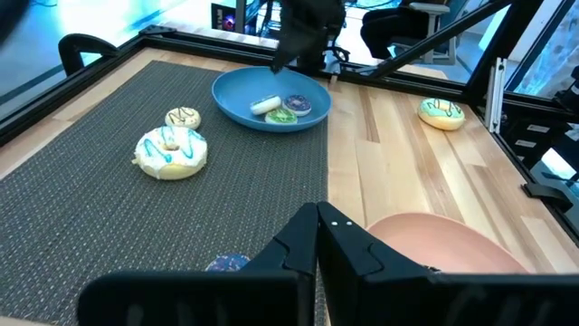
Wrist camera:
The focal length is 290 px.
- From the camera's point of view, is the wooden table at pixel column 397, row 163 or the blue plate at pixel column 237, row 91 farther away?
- The blue plate
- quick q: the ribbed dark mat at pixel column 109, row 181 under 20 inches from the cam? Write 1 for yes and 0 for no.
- 1
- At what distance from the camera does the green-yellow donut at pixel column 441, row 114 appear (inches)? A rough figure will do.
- ~22 inches
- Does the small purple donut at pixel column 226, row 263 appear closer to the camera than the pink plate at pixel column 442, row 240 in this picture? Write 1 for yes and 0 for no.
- 1
